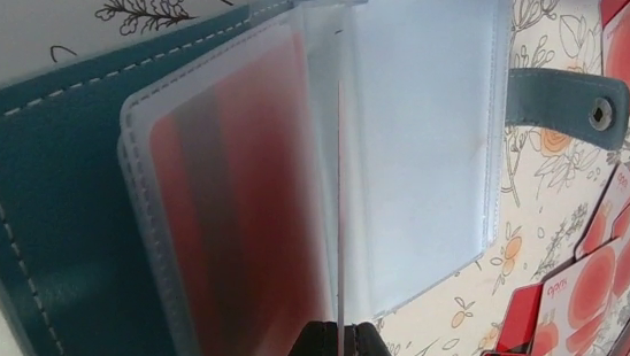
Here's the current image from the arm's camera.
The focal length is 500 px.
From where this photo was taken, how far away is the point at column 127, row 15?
95mm
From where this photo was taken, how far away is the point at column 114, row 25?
94mm
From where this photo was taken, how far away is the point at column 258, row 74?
92mm
